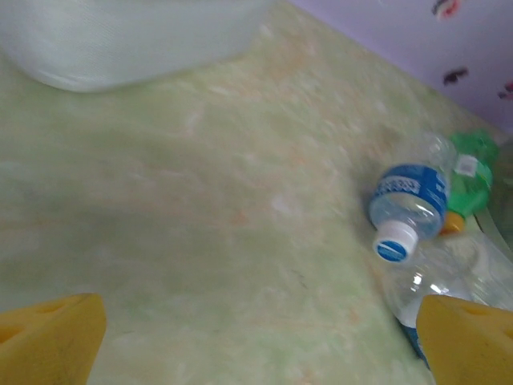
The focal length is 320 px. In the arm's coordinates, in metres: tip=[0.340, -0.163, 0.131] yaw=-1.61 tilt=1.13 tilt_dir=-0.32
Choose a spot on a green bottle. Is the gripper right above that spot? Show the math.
Green bottle: at (473, 168)
Spot straight below the gripper: (161, 332)
Offset right in the image: about 0.301 m
Offset up in the image: about 0.184 m
Image right, in the arm's axes = (cos(yaw), sin(yaw)) = (cos(-1.61), sin(-1.61)) = (-0.039, -0.999)
Image up, in the arm's axes = (-sin(yaw), cos(yaw)) = (0.999, -0.039)
Move = offset right * image right + offset up * image up = 0.301 * (-0.039, -0.999) + 0.184 * (0.999, -0.039) = (0.172, -0.308) m
Goal = tip + move = (0.340, -0.163) + (0.172, -0.308) = (0.512, -0.471) m
Distance to move = sqrt(0.172^2 + (-0.308)^2) = 0.353 m
Lined up (within 0.02 m)? 0.353 >= 0.02, so no
